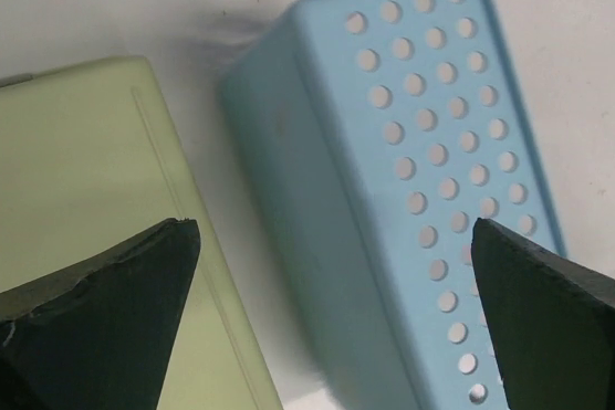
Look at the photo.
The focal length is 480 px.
L/R of the blue basket near (363, 169) w.r.t. gripper ... right
the blue basket near (363, 169) distance along gripper axis ... 5 cm
